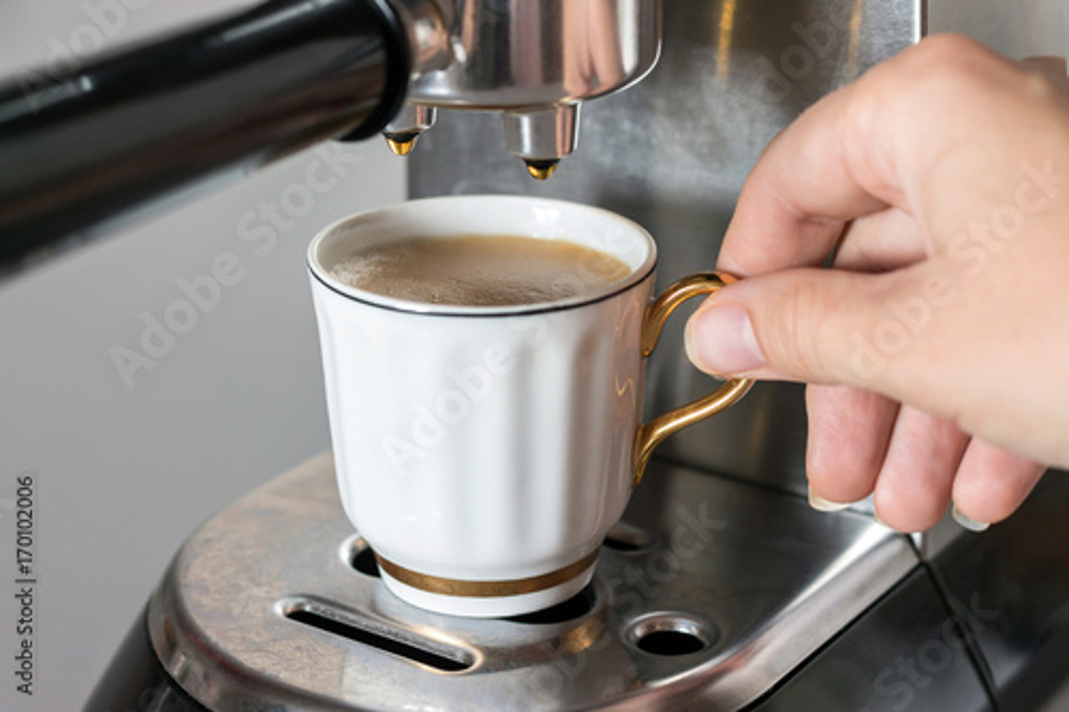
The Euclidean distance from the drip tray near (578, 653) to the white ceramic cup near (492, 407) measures 51 millimeters.
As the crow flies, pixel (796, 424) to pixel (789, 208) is 68 millimeters.
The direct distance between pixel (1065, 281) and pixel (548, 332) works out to 89 millimeters.
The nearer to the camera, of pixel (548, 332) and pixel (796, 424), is pixel (548, 332).
